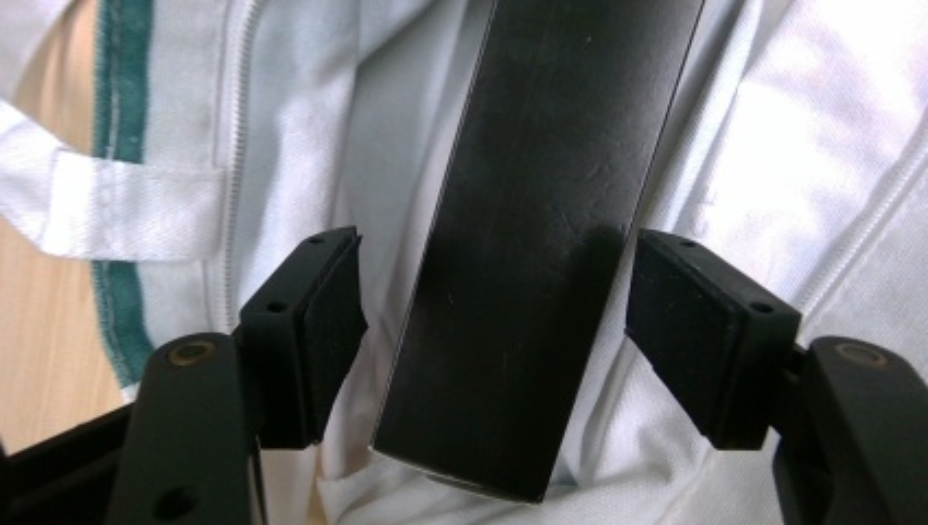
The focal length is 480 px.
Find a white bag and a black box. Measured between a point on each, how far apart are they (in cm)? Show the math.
White bag: at (789, 141), depth ≈ 14.3 cm
Black box: at (548, 219), depth ≈ 11.8 cm
Gap across the image ≈ 8.2 cm
Depth gap = 14.3 − 11.8 = 2.5 cm
Distance = √(gap across the image² + depth gap²) = √(8.2² + 2.5²) = 8.6 cm
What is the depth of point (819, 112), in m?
0.139
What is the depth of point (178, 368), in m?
0.066
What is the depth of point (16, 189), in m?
0.119
